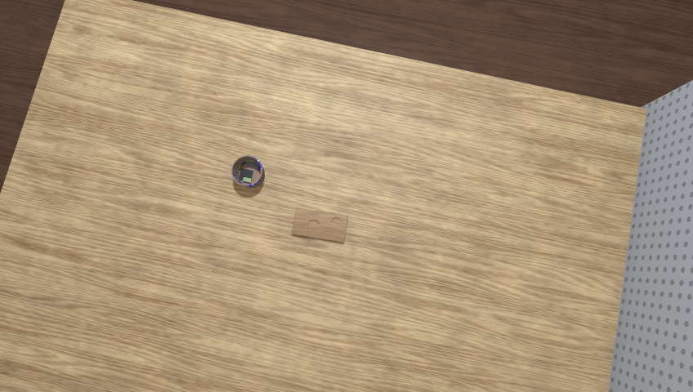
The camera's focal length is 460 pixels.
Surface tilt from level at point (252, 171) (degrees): 0
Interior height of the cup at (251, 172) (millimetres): 43
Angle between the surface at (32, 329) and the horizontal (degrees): 0
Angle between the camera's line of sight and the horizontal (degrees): 82
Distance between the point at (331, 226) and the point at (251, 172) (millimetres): 206
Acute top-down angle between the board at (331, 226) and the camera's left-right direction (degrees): 9
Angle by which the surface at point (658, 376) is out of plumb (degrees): 0
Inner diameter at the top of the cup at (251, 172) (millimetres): 59
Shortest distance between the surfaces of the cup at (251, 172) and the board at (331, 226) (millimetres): 91
